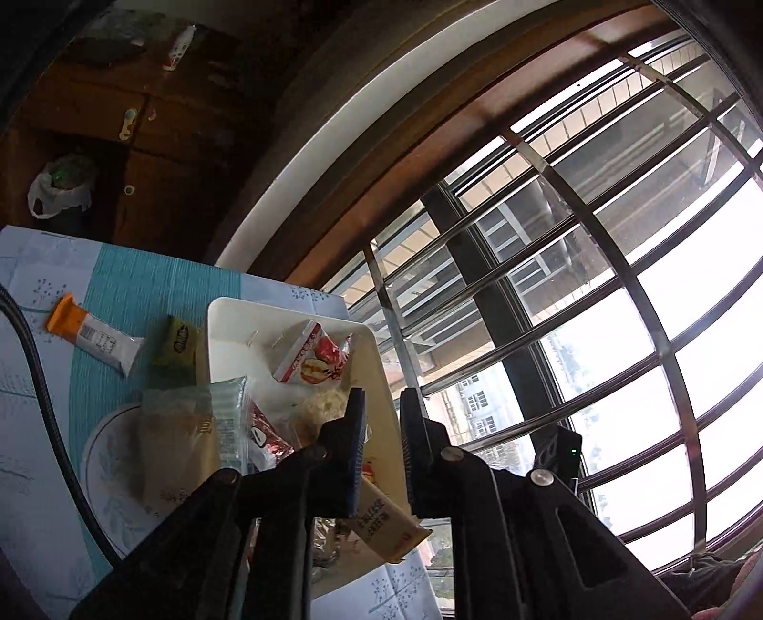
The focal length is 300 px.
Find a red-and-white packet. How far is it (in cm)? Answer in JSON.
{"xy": [314, 360], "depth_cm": 36.8}
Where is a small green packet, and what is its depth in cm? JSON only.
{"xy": [179, 347], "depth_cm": 27.7}
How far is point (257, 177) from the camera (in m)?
0.535
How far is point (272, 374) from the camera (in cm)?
37.0
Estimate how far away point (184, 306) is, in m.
0.317
